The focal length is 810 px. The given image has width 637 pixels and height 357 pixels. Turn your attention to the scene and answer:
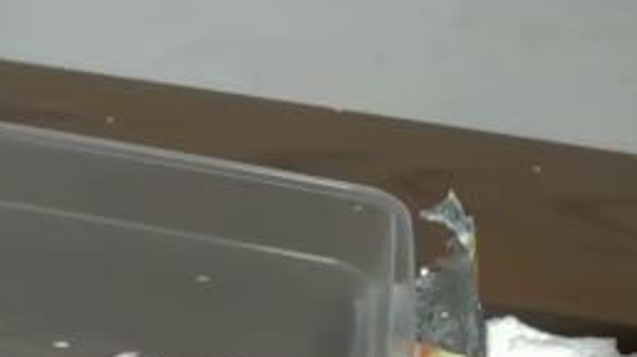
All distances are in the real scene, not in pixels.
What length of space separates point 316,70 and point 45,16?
0.669 ft

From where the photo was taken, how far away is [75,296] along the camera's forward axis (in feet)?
1.11

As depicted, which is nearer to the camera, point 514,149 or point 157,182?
point 157,182

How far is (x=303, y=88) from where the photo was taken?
0.62 m

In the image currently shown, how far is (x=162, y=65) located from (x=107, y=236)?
0.31 meters

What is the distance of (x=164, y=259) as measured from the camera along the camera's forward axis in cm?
32.5

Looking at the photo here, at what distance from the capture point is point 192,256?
1.060ft

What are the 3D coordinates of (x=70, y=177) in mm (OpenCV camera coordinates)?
(-96, 0, 312)

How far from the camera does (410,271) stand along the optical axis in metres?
0.27

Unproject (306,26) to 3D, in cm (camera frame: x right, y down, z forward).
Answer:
(-1.0, -11.0, 59.6)

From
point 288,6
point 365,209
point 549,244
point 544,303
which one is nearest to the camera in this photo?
point 365,209

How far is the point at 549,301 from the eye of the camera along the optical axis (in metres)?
0.44

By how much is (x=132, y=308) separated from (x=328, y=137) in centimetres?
26.6

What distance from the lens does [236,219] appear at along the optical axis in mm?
313

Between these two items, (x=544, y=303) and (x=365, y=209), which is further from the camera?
(x=544, y=303)

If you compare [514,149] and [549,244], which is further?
[514,149]

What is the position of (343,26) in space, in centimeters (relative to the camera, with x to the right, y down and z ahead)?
(1.7, -10.9, 59.5)

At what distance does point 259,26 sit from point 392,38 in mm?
98

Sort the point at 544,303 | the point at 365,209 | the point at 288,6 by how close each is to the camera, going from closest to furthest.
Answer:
the point at 365,209 → the point at 544,303 → the point at 288,6

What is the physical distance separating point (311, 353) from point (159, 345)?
0.219 ft

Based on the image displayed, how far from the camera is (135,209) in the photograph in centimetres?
31.6

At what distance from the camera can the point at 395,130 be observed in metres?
0.60

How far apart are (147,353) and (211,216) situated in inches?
3.09
